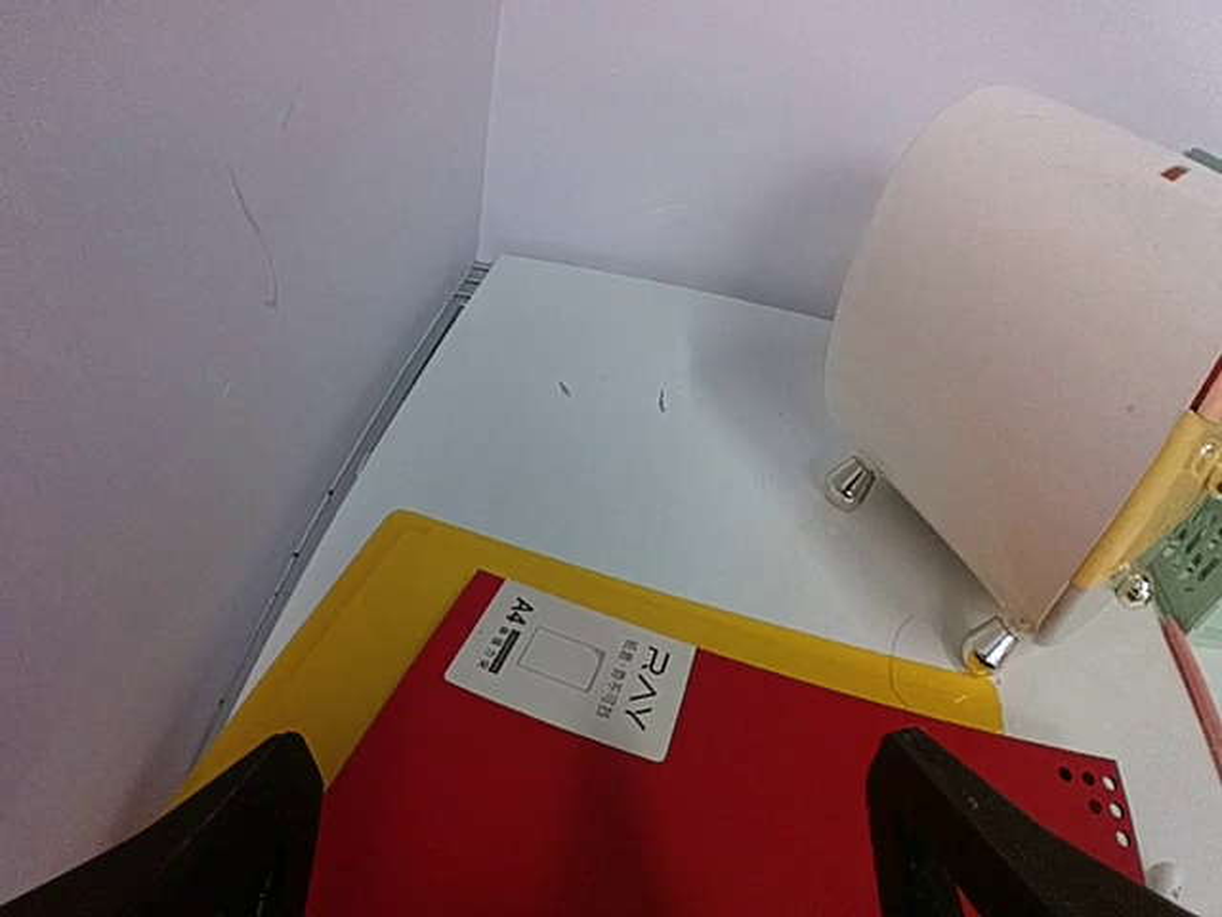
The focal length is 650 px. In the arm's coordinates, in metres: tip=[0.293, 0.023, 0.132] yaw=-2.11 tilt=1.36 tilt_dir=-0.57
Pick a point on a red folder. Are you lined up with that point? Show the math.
Red folder: at (468, 807)
Going straight down, the gripper lands at: (541, 910)
Gap right in the image ≈ -0.024 m
Gap up in the image ≈ 0.032 m
Image right, in the arm's axes = (cos(yaw), sin(yaw)) = (cos(-2.11), sin(-2.11)) = (-0.513, -0.858)
Image up, in the arm's axes = (-sin(yaw), cos(yaw)) = (0.858, -0.513)
Move = gap right × image right + gap up × image up = -0.024 × (-0.513, -0.858) + 0.032 × (0.858, -0.513) = (0.040, 0.004) m
Target = tip + move = (0.293, 0.023) + (0.040, 0.004) = (0.333, 0.027) m
Distance to move = √(0.040² + 0.004²) = 0.040 m
Lined up (within 0.02 m)? 0.040 ≥ 0.02, so no
